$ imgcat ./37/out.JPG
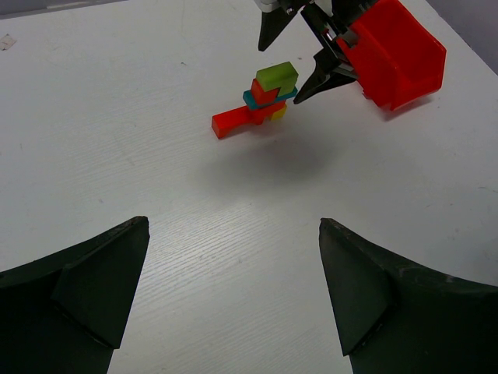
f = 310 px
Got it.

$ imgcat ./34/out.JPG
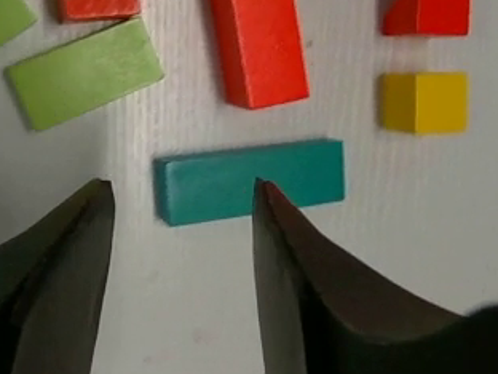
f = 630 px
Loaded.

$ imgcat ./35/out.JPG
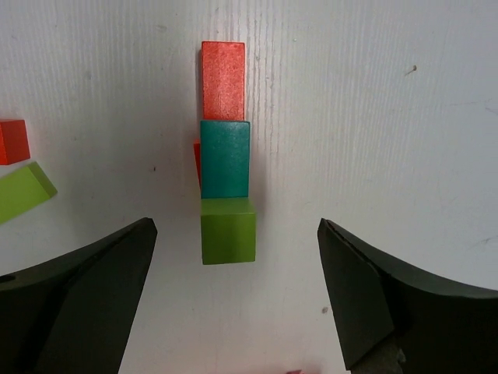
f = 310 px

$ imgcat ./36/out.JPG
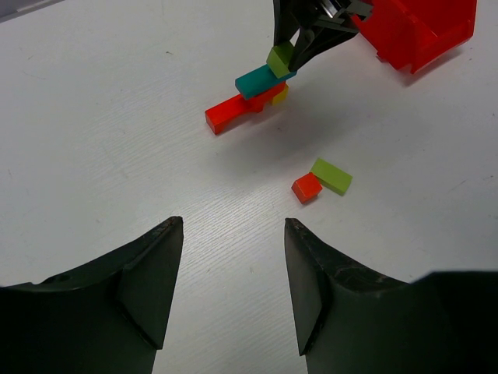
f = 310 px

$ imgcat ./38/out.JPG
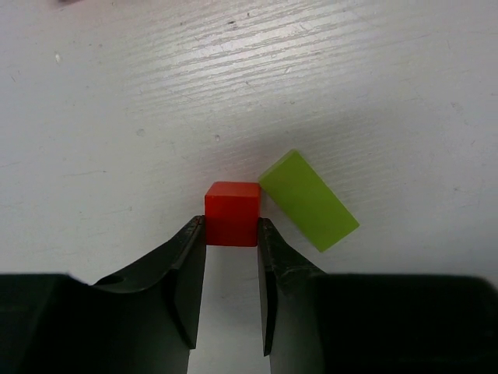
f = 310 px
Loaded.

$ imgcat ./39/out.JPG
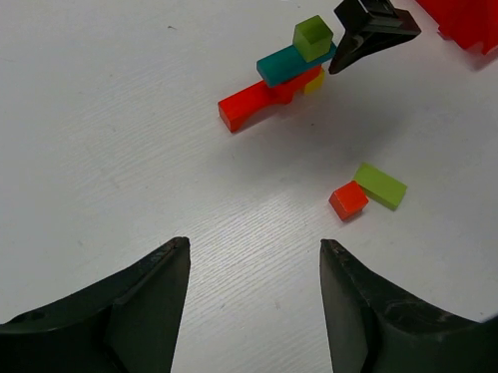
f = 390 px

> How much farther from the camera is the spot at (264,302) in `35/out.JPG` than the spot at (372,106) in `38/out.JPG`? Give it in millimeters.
109 millimetres
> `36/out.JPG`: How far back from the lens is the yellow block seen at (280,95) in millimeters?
approximately 411 millimetres
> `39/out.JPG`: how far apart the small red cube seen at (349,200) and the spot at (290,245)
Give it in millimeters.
approximately 68 millimetres
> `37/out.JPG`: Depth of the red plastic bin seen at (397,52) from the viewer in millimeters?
approximately 557 millimetres
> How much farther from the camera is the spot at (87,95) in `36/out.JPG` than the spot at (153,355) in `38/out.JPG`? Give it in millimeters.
347 millimetres
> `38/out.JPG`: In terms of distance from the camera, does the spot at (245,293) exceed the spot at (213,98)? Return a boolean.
true
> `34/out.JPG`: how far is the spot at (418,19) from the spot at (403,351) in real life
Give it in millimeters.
approximately 220 millimetres
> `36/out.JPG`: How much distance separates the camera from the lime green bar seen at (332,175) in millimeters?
approximately 380 millimetres
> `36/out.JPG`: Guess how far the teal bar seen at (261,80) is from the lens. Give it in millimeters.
approximately 363 millimetres
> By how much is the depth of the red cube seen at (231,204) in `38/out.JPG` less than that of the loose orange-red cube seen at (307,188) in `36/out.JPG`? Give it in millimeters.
219 millimetres
